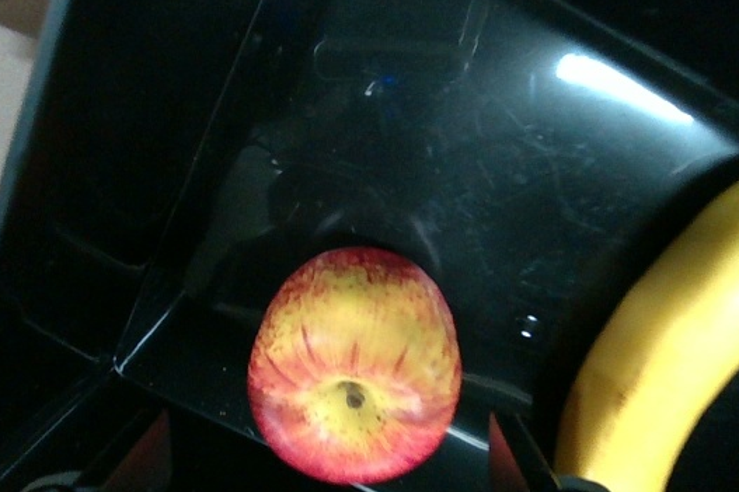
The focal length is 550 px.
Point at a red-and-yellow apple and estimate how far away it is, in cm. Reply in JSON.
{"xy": [355, 362], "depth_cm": 15.6}
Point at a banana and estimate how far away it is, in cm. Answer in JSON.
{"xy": [689, 376], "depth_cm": 18.3}
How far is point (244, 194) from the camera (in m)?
0.21
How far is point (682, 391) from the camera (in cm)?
18.4
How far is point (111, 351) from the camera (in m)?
0.23
